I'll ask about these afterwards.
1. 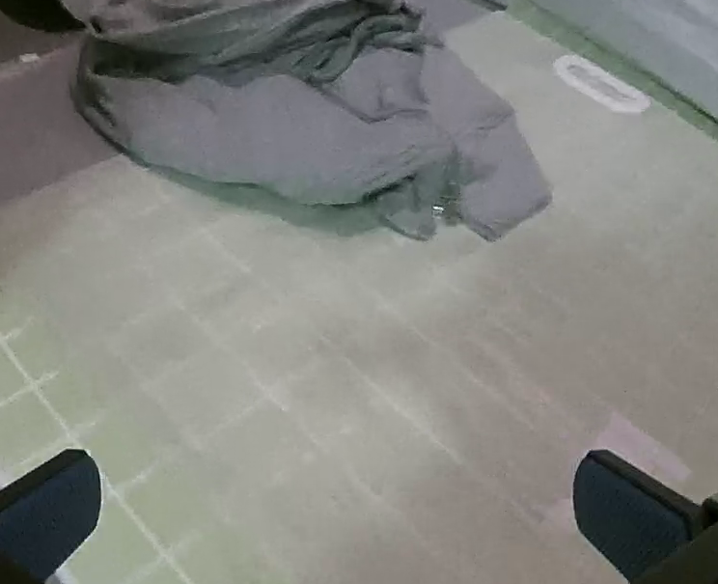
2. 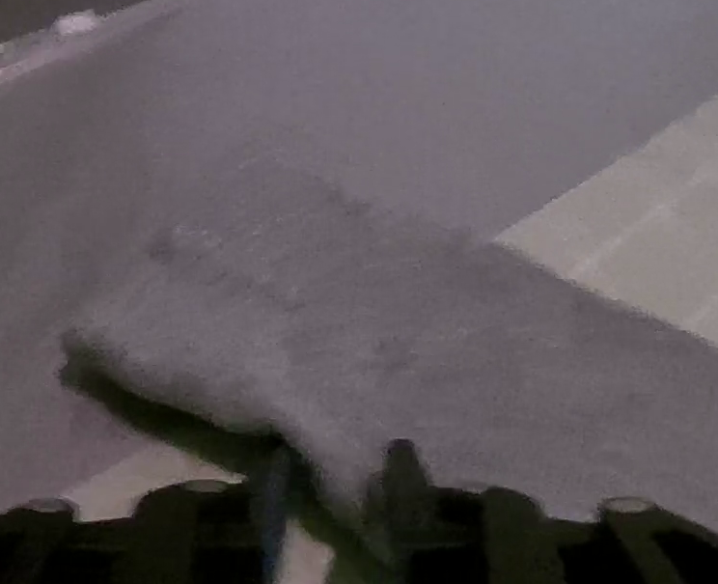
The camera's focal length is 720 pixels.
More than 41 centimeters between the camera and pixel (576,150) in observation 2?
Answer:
no
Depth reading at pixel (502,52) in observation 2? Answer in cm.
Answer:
28.0 centimeters
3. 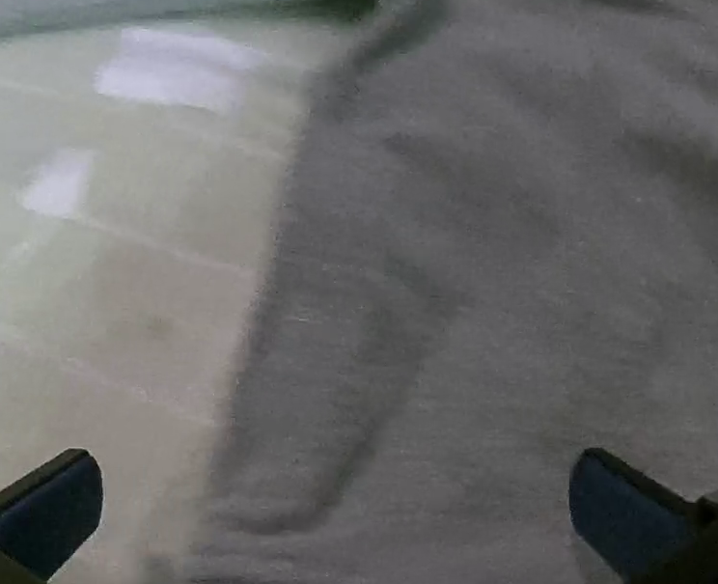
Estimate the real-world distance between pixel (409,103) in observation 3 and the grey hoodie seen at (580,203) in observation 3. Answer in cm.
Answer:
6.7 centimeters
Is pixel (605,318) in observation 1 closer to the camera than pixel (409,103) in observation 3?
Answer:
no
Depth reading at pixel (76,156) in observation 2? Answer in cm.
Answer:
21.8 centimeters
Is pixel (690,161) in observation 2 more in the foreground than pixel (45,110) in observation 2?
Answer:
no
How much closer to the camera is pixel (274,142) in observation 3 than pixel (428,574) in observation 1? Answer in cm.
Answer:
5.2 centimeters
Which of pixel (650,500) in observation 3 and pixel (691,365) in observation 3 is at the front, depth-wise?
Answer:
pixel (650,500) in observation 3
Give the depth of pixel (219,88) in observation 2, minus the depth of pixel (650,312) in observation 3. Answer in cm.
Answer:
4.3 centimeters
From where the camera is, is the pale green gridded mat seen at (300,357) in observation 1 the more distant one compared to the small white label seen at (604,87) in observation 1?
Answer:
no
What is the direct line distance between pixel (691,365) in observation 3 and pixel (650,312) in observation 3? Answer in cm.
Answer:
2.0 centimeters
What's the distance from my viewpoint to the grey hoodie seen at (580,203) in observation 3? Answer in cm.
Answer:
21.9 centimeters
